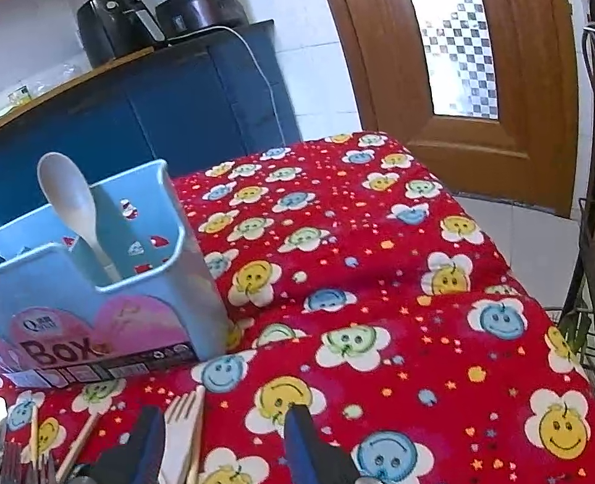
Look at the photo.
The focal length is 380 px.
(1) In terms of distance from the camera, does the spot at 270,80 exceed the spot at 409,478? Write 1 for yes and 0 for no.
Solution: 1
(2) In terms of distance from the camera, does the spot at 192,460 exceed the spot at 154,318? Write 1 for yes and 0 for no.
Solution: 0
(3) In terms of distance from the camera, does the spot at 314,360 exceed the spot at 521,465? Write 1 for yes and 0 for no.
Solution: 1
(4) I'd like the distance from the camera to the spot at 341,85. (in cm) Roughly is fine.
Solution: The camera sees the spot at 341,85 at a depth of 143 cm.
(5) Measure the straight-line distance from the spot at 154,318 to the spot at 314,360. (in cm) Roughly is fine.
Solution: In the real scene, the spot at 154,318 and the spot at 314,360 are separated by 9 cm, point to point.
